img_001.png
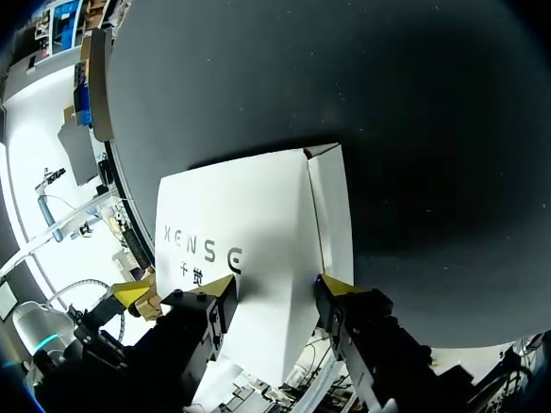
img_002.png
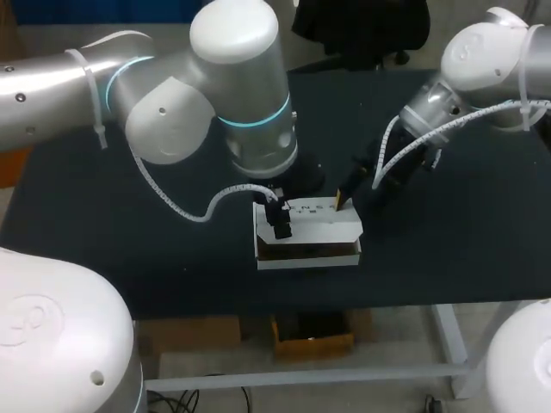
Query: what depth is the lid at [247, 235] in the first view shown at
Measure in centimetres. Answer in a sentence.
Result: The lid at [247, 235] in the first view shown appears at a camera distance of 11.2cm.
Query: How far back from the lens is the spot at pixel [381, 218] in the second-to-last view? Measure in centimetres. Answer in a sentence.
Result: The spot at pixel [381, 218] in the second-to-last view is at a depth of 11.6cm.
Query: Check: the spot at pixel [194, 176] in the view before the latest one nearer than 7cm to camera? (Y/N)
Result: N
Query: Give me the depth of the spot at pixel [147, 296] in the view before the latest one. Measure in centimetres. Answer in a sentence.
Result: Seen from the camera, the spot at pixel [147, 296] in the view before the latest one lies at a depth of 166.1cm.
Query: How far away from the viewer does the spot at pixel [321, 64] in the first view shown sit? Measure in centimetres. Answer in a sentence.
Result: The camera is separated from the spot at pixel [321, 64] in the first view shown by 9.6cm.
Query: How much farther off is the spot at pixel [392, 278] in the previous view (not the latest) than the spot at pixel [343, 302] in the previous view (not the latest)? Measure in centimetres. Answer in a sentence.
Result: The additional distance from the camera to the spot at pixel [392, 278] in the previous view (not the latest), beyond the spot at pixel [343, 302] in the previous view (not the latest), is 5.3cm.
